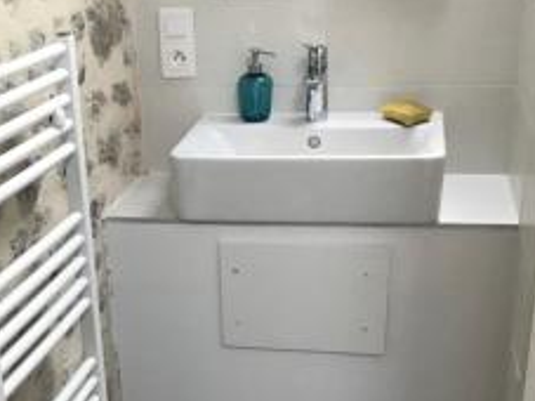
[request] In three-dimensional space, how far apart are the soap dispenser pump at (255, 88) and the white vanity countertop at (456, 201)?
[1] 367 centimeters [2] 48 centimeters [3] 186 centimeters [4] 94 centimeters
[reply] [2]
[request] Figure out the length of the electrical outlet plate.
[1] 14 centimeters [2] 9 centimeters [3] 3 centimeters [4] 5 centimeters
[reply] [1]
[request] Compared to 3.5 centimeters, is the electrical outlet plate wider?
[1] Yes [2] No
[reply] [1]
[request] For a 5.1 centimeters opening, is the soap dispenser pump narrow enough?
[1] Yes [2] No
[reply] [2]
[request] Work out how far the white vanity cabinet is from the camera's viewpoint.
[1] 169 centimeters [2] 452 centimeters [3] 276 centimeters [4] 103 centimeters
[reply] [3]
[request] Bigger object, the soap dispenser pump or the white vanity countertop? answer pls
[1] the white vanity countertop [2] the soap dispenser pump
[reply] [1]
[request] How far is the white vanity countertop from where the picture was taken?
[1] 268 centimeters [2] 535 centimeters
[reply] [1]
